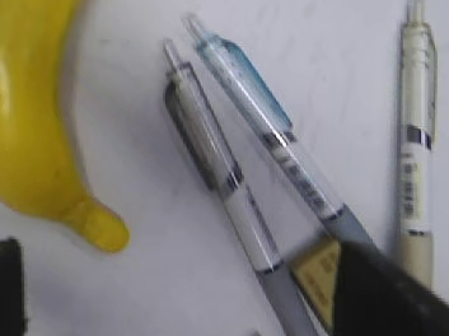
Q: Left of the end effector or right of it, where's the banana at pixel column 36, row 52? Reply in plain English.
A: To bring the tool in line with the banana at pixel column 36, row 52, nudge it left.
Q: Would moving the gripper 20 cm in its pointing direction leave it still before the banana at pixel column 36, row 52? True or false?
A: False
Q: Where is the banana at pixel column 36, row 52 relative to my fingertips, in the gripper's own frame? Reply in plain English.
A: Measured from the fingertips in gripper coordinates, the banana at pixel column 36, row 52 lies 4.6 cm left, 2.1 cm up and 10.5 cm forward.
